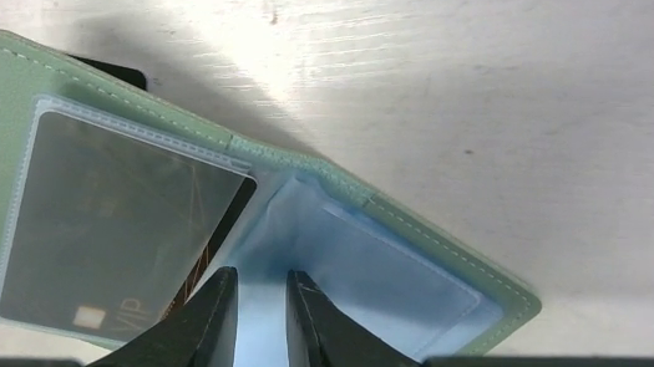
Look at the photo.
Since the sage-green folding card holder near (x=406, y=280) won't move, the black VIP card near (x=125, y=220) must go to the right in the image to meet it.
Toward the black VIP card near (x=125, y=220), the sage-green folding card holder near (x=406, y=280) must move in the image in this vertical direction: up.
